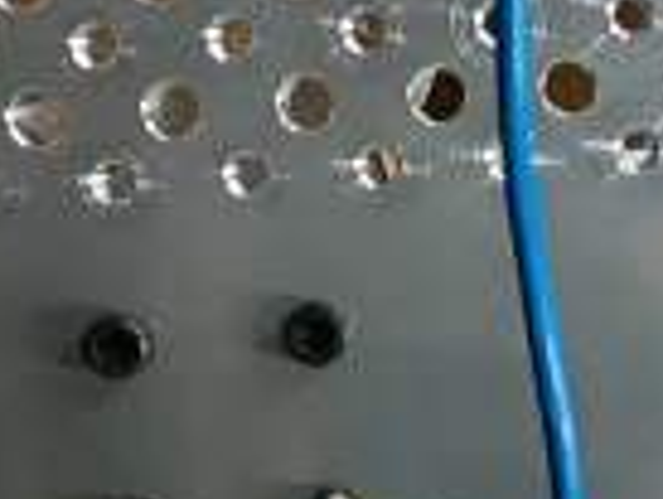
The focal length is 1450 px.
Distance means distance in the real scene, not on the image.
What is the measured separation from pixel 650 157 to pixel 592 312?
25mm

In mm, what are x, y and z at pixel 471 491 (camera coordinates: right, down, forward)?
(22, 38, 230)

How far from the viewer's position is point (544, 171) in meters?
0.224

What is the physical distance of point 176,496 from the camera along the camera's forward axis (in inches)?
9.30

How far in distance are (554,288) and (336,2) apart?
0.053 m

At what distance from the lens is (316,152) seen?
228 millimetres

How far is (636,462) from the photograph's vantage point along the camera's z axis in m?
0.226

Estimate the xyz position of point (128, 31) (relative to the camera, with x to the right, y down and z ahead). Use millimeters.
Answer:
(-29, -32, 230)

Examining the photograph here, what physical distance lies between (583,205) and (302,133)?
4.4cm

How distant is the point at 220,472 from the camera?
0.235 metres

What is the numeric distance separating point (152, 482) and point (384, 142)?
0.065 meters

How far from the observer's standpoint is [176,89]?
230 millimetres

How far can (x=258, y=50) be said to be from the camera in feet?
0.748

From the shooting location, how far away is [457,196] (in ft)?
0.741

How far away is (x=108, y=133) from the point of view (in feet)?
0.761

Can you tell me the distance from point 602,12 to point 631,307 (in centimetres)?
4.5

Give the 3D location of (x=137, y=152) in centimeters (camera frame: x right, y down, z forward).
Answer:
(-2.9, -1.4, 23.2)
